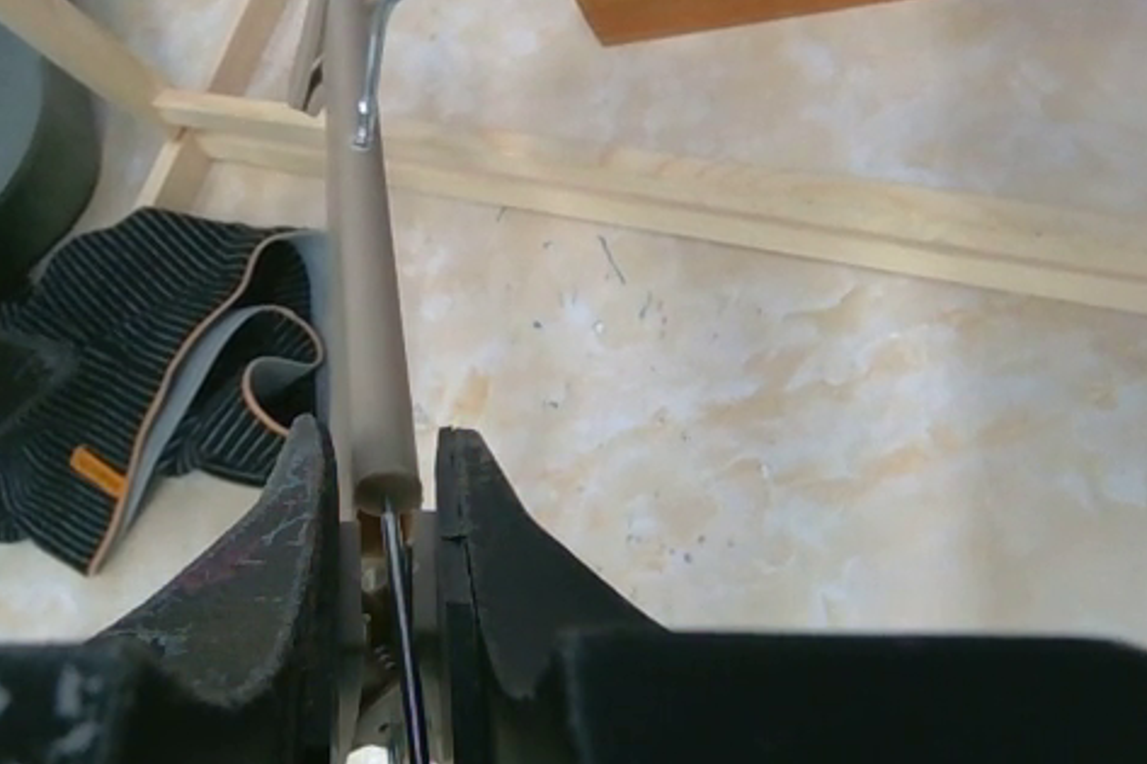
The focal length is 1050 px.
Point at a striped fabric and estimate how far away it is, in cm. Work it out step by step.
Pixel: (170, 284)
Opposite edges: (74, 238), (115, 536)
Apparent size = sqrt((115 - 74)^2 + (536 - 238)^2) = 301 px
True size: about 14.0 cm
Depth = focal length * true size / apparent size = 1050 * 14.0 / 301 = 48.8 cm
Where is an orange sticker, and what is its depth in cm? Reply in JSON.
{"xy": [86, 462], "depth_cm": 45.5}
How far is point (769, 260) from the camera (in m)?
0.386
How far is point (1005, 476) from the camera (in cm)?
32.4
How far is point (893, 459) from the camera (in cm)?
34.1
